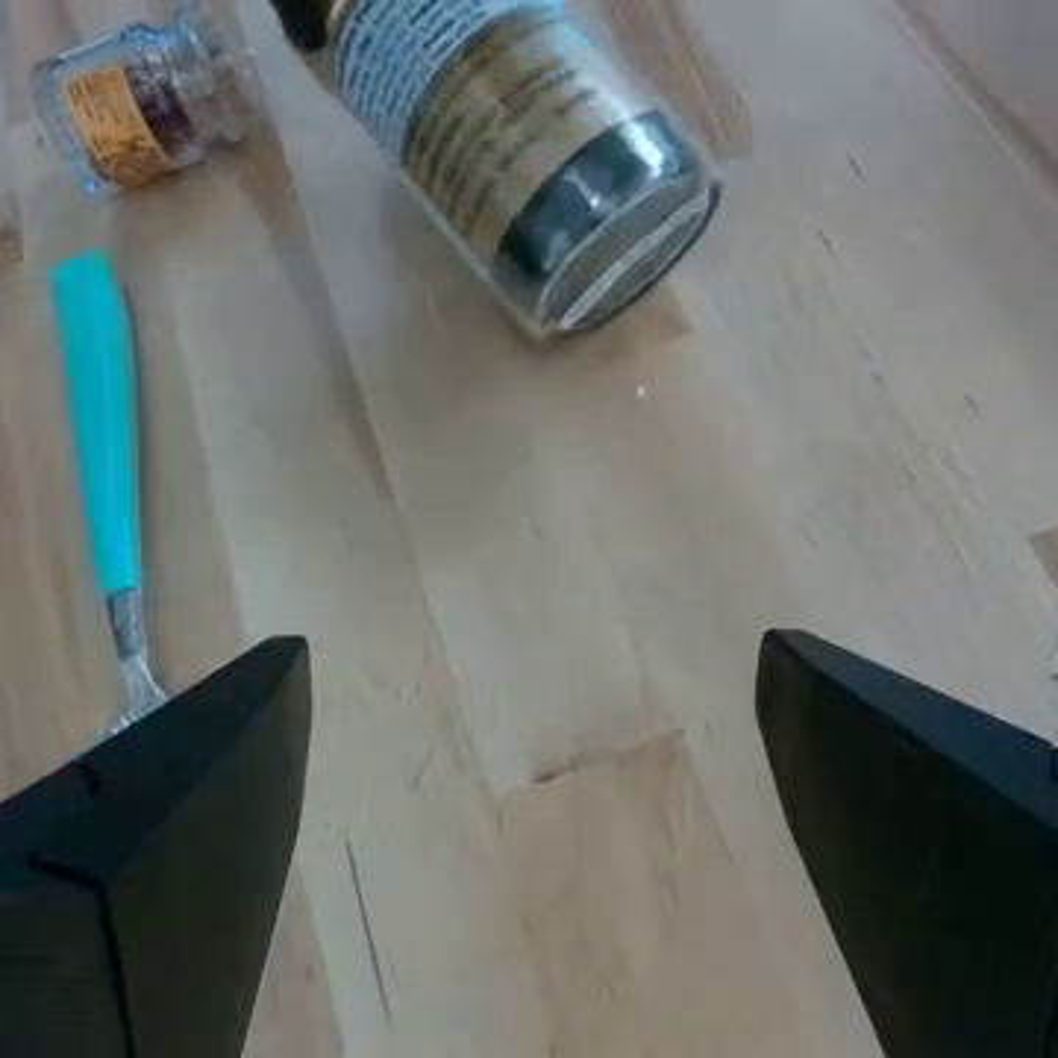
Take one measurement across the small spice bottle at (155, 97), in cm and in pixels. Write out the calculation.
True size ≈ 5.5 cm
Edges: (50, 140), (225, 70)
Size in the image = √((225 − 50)² + (140 − 70)²) = 188 px
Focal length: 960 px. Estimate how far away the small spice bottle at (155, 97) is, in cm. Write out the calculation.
Distance = focal length × true size / size in the image = 960 × 5.5 / 188 = 28.1 cm
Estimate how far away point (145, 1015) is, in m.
0.064
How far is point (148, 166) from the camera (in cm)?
29.0
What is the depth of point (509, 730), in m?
0.218
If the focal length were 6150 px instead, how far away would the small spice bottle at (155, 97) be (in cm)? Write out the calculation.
Distance = focal length × true size / size in the image = 6150 × 5.5 / 188 = 179.9 cm
